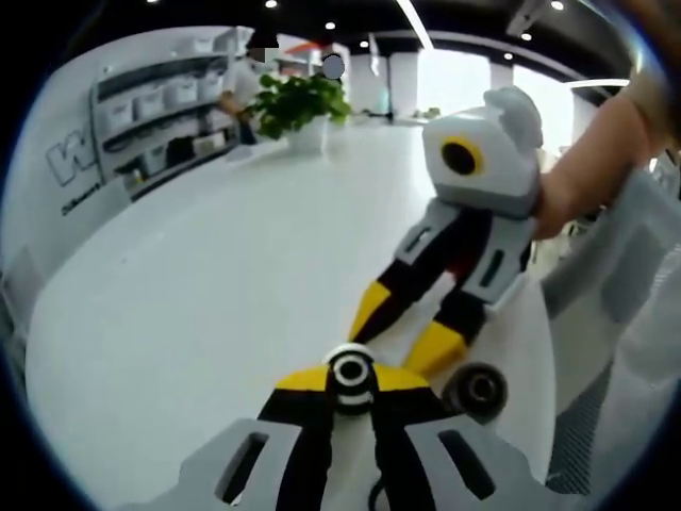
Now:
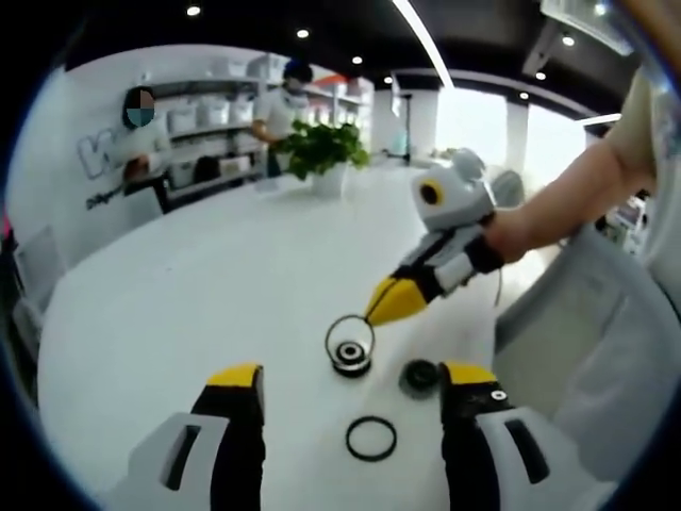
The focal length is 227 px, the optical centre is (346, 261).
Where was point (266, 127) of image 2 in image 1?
[235, 97]
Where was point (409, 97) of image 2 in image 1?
[388, 57]
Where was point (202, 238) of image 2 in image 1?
[164, 220]
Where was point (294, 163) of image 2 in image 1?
[266, 123]
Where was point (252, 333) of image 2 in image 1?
[209, 340]
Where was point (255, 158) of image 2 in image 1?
[230, 133]
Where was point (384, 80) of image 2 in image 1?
[360, 44]
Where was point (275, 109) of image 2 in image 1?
[242, 77]
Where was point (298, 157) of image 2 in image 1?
[270, 115]
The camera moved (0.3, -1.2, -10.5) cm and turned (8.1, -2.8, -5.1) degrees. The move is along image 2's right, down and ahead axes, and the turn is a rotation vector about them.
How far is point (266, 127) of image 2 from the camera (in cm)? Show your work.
In image 1: (235, 97)
Lens distortion: too large to triangulate
Estimated depth ~ 132.4 cm
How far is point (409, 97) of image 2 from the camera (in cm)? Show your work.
In image 1: (388, 57)
Lens distortion: too large to triangulate
Estimated depth ~ 161.8 cm
